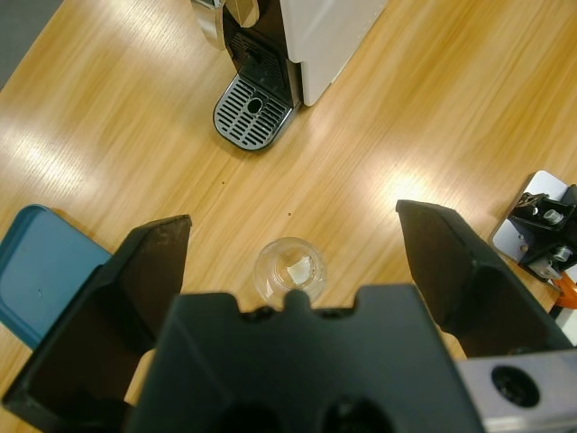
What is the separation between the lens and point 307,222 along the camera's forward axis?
341mm

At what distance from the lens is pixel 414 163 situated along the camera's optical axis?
1.092 feet

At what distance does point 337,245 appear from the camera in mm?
336

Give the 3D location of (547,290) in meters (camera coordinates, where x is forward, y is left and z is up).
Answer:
(0.313, -0.301, -0.067)

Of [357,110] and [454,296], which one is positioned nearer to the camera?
[454,296]

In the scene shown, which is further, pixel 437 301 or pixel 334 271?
pixel 334 271

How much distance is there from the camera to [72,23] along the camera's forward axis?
377 mm

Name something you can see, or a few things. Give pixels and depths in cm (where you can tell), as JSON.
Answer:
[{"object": "white coffee machine", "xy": [315, 36], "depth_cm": 23.4}, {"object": "clear empty glass", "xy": [288, 271]}, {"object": "blue tray", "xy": [44, 271], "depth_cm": 36.6}]

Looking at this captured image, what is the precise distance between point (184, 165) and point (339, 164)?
0.20m

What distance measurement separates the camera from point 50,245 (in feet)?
1.20

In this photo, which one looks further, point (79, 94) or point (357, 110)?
point (79, 94)

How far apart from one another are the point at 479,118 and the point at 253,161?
0.29 m

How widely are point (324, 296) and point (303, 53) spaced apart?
25.9cm

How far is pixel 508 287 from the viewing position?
67 millimetres

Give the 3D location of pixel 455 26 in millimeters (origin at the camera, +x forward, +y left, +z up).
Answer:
(335, -206, 265)

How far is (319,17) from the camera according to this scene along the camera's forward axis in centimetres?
22.1

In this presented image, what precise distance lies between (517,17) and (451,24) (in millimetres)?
89

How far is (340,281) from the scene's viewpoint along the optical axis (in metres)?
0.34
